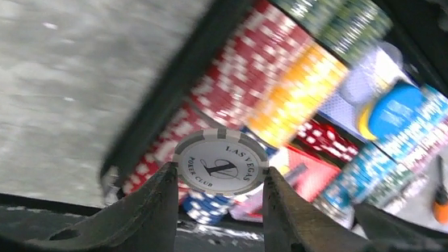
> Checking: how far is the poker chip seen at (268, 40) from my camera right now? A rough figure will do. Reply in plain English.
The poker chip seen at (268, 40) sits about 0.18 m away.
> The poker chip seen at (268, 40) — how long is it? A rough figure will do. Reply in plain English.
Roughly 0.07 m at its longest.
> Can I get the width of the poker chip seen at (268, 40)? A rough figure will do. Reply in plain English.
Around 0.03 m, I'd say.
